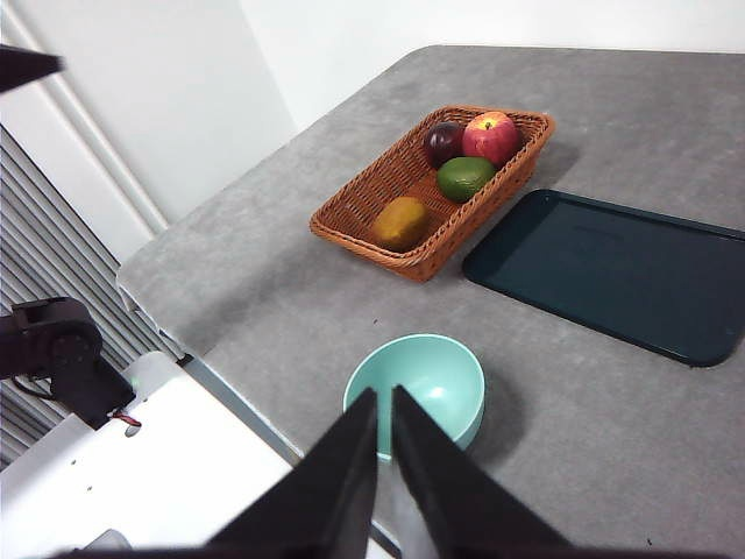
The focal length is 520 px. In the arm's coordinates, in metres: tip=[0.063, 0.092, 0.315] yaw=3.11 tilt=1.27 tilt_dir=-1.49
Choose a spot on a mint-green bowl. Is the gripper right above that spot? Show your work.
Mint-green bowl: at (433, 366)
Going straight down, the gripper lands: below the image
Offset right in the image ≈ -0.046 m
Offset up in the image ≈ 0.242 m
Image right, in the arm's axes = (cos(yaw), sin(yaw)) = (cos(3.11), sin(3.11)) = (-1.000, 0.032)
Image up, in the arm's axes = (-sin(yaw), cos(yaw)) = (-0.032, -1.000)
Move = offset right × image right + offset up × image up = -0.046 × (-1.000, 0.032) + 0.242 × (-0.032, -1.000) = (0.038, -0.243) m
Goal = tip + move = (0.063, 0.092) + (0.038, -0.243) = (0.101, -0.151) m
Distance to move = √(0.038² + (-0.243)²) = 0.246 m
Lined up (within 0.02 m)? 0.246 ≥ 0.02, so no
